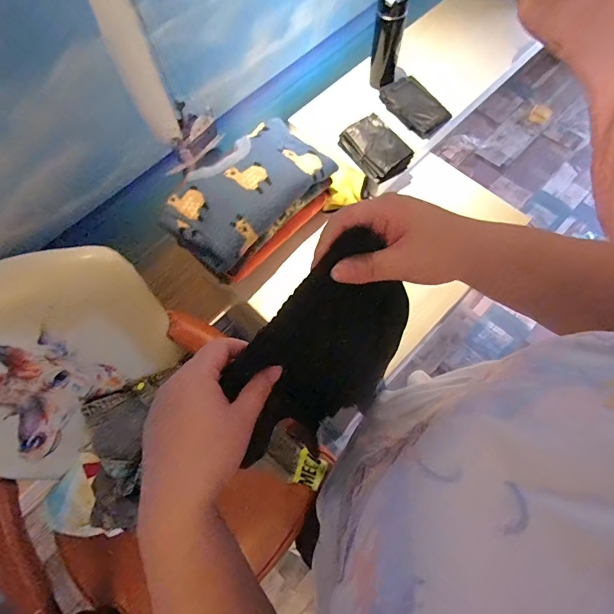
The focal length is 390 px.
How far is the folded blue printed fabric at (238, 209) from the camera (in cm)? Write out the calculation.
Endpoints: (184, 248), (301, 140)
Real span ≈ 32.8 cm
Span in the image = √((301 - 184)² + (248 - 140)²) = 159 px
Depth = focal length × real span / span in the image = 390 × 32.8 / 159 = 80.5 cm
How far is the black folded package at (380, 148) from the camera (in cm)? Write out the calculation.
Endpoints: (350, 124), (400, 174)
Real span ≈ 16.7 cm
Span in the image = √((400 - 350)² + (174 - 124)²) = 71 px
Depth = focal length × real span / span in the image = 390 × 16.7 / 71 = 91.7 cm
